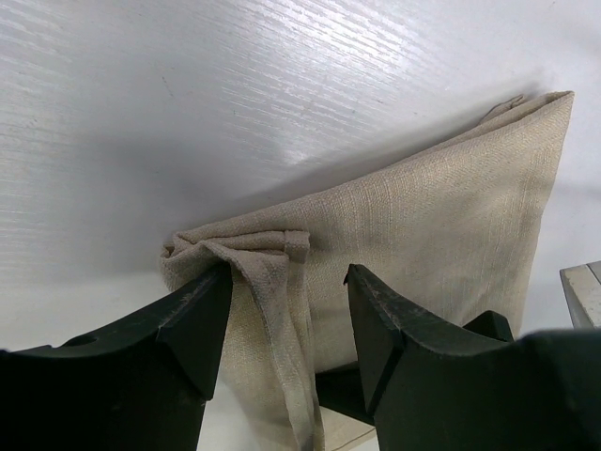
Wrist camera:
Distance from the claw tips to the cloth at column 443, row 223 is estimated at 3.4 in.
